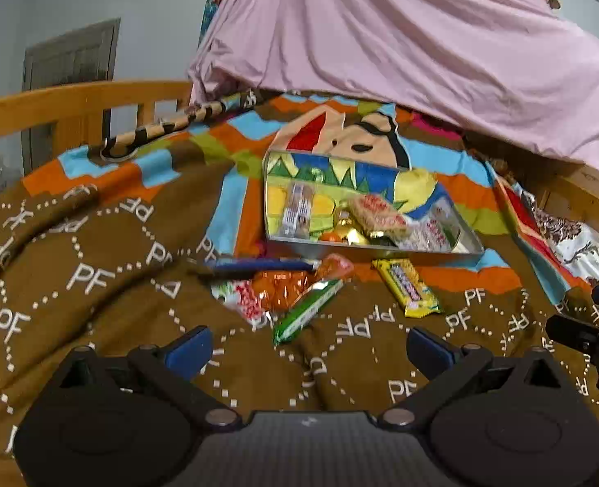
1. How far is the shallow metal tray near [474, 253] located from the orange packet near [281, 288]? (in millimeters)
330 mm.
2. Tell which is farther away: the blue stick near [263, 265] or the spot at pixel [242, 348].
The blue stick near [263, 265].
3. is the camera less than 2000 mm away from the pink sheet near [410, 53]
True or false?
True.
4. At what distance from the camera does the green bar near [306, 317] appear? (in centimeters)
27.3 cm.
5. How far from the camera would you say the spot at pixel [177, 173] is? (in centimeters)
37.8 cm.
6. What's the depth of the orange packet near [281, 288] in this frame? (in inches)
11.2 in.
